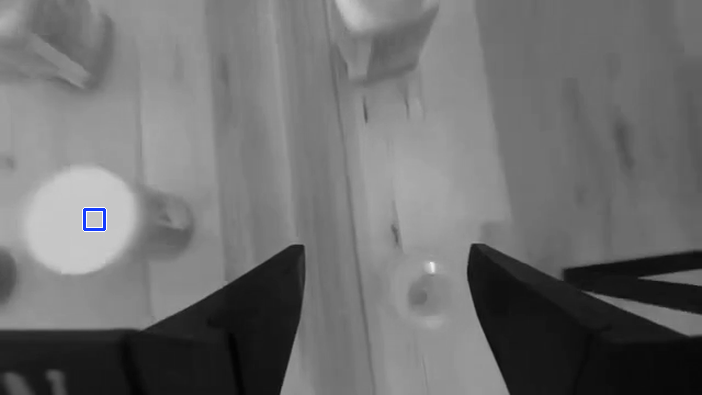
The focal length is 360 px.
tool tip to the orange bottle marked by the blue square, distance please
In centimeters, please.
Close to 12.1 cm.

